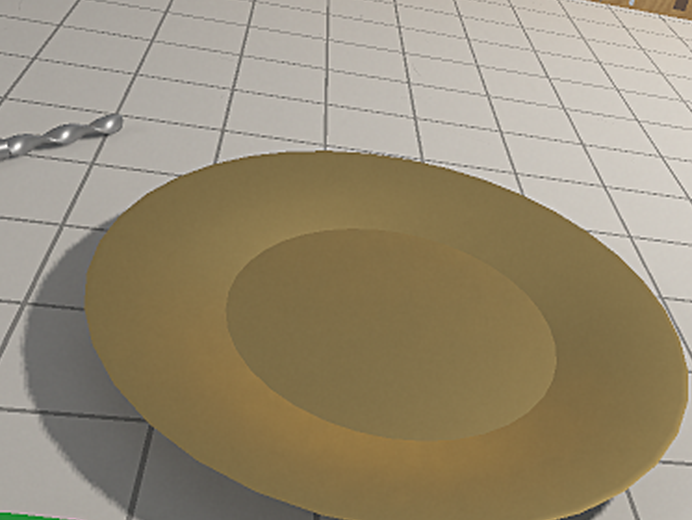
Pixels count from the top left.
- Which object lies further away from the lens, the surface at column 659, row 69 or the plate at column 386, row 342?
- the surface at column 659, row 69
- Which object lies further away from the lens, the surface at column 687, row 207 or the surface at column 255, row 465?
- the surface at column 687, row 207
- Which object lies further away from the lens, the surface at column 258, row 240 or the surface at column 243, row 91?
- the surface at column 243, row 91
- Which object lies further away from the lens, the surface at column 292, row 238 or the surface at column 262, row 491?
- the surface at column 292, row 238
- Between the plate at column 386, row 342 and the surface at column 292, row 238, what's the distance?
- approximately 3.2 in
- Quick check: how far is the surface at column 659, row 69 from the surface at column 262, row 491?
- approximately 23.7 in
